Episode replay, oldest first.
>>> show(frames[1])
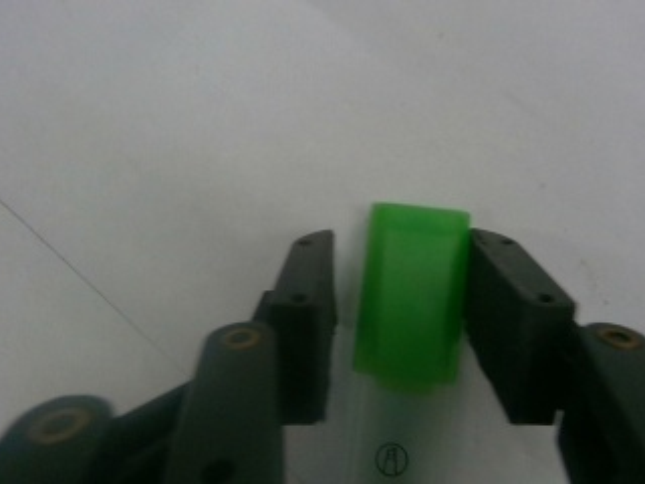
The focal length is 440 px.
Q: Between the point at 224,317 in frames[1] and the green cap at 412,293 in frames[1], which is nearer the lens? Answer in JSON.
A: {"value": "green cap at 412,293 in frames[1]"}
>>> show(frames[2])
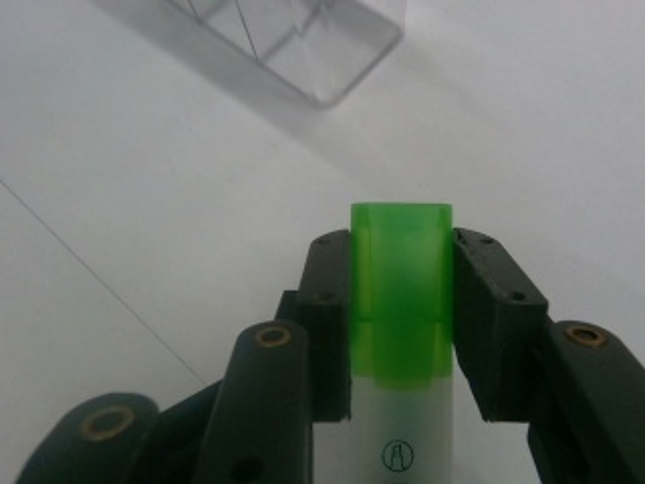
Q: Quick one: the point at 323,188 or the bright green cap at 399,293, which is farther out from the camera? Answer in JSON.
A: {"value": "point at 323,188"}
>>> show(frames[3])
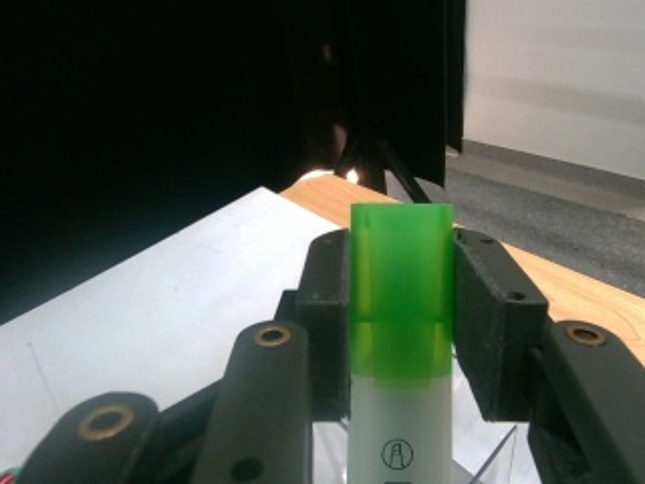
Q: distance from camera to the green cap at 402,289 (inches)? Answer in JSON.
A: {"value_in": 3.6}
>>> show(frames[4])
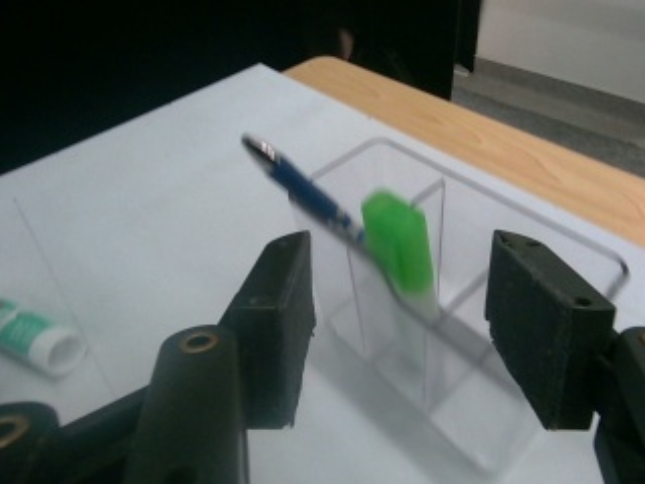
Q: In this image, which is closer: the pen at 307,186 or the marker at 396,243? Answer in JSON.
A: {"value": "marker"}
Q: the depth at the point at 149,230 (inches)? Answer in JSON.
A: {"value_in": 14.0}
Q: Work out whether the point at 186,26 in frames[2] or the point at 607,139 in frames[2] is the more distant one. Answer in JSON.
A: {"value": "point at 186,26 in frames[2]"}
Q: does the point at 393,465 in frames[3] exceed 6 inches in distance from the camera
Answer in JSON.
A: {"value": false}
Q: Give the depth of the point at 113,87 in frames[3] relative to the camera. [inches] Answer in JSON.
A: {"value_in": 40.9}
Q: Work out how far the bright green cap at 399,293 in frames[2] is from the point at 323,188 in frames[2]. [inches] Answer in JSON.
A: {"value_in": 3.8}
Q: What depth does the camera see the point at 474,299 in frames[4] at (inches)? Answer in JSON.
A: {"value_in": 6.8}
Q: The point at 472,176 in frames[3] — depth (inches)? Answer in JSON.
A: {"value_in": 68.8}
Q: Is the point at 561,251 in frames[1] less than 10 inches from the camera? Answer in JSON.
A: {"value": true}
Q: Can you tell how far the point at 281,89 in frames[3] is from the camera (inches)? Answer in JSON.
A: {"value_in": 52.9}
